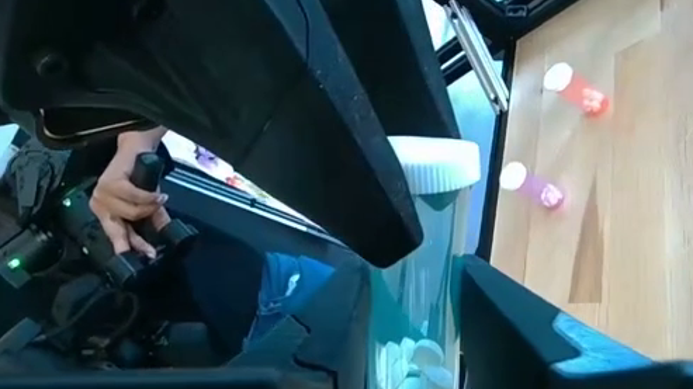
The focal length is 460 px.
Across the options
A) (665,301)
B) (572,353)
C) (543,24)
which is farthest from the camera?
(543,24)

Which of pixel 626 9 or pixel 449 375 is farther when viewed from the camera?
pixel 626 9

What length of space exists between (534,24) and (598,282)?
34.9cm

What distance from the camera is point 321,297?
0.08 metres

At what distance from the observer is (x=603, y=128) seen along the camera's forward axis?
1.347 ft

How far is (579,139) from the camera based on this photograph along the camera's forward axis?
1.415ft

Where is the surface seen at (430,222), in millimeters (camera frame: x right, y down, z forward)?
(17, 6, 90)

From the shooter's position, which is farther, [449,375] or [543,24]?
[543,24]

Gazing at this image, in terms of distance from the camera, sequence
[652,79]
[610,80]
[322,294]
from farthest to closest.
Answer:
[610,80] > [652,79] > [322,294]

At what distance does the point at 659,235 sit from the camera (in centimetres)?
32.7

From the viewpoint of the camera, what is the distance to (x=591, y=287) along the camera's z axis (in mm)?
362

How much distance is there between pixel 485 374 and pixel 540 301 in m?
0.02

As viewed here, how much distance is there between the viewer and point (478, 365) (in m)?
0.08

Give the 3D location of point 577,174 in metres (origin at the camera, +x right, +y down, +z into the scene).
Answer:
(0.216, -0.018, 0.417)

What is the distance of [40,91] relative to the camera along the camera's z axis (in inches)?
3.48

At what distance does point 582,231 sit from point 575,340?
368mm

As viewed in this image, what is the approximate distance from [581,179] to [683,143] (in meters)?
0.09

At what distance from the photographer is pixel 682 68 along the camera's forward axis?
36.0 centimetres

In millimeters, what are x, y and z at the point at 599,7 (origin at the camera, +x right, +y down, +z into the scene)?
(270, -200, 473)

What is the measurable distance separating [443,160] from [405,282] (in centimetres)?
2.7

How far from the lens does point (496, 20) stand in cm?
56.2

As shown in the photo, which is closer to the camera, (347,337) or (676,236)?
(347,337)

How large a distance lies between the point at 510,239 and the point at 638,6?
0.844ft
